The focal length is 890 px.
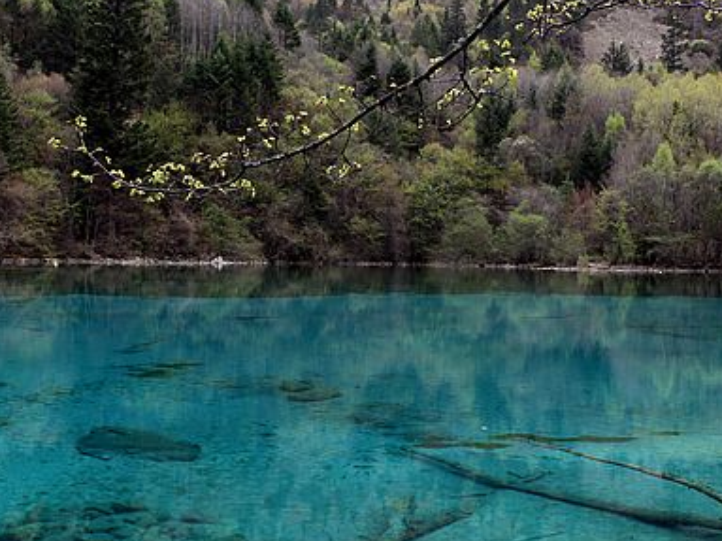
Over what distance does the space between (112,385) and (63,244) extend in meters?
46.1

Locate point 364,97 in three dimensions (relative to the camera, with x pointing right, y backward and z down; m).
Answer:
(0.01, -4.70, -0.92)

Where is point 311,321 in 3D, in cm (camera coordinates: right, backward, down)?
(-157, -2738, 154)

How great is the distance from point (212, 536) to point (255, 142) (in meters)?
3.23

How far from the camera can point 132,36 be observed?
59.2 meters

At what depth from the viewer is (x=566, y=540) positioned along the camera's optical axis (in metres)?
7.38

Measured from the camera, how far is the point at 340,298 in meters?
37.6

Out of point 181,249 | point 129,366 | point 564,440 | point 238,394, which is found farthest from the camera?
point 181,249

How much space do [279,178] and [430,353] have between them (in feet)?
149

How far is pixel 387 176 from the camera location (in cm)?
7450

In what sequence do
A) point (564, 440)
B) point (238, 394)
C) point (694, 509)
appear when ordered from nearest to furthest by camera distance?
point (694, 509) < point (564, 440) < point (238, 394)

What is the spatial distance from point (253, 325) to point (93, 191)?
3606cm

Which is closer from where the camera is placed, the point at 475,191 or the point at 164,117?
the point at 164,117

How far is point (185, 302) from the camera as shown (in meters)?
31.9

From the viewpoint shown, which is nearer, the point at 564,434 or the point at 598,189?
the point at 564,434

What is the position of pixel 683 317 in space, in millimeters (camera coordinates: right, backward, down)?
(10604, -31482, 1528)

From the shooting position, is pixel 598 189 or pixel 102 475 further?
pixel 598 189

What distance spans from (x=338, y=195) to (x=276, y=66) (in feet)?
37.6

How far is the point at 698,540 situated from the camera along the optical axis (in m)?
7.55

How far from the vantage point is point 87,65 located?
58.2 metres

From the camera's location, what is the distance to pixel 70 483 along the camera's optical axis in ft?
27.9

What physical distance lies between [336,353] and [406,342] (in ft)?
10.4

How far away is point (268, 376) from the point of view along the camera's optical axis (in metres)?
16.2
